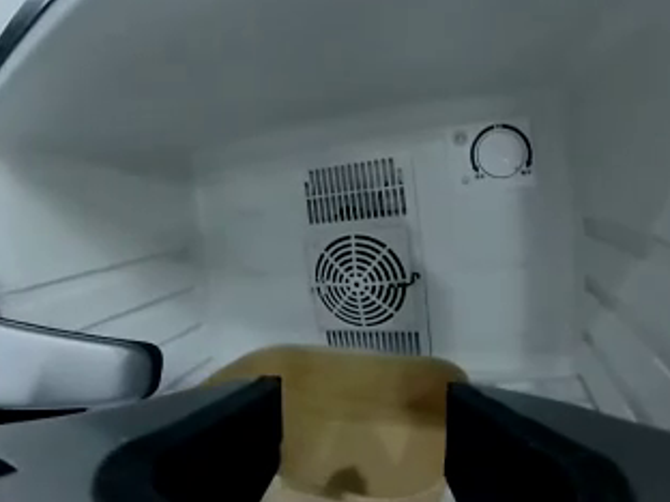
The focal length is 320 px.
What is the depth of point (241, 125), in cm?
24.4
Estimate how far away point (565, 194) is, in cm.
21.2
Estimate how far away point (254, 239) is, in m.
0.31
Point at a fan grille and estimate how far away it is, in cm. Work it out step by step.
Position in the image: (361, 275)
Opposite edges: (326, 246), (394, 314)
Span in the image = √((394 - 326)² + (314 - 246)²) = 96 px
True span ≈ 8.1 cm
Depth = focal length · true span / span in the image = 320 · 8.1 / 96 = 27.0 cm
